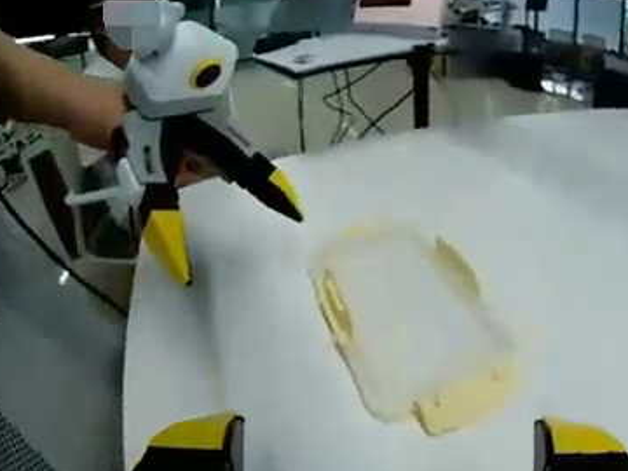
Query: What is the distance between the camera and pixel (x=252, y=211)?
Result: 43.0 cm
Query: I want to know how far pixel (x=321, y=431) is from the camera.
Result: 19.5 cm
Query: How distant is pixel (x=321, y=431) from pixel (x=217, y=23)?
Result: 609.3 cm
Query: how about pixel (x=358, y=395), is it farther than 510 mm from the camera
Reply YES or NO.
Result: NO
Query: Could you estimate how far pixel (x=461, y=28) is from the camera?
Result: 424.0 cm
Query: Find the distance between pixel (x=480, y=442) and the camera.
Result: 16.7 cm
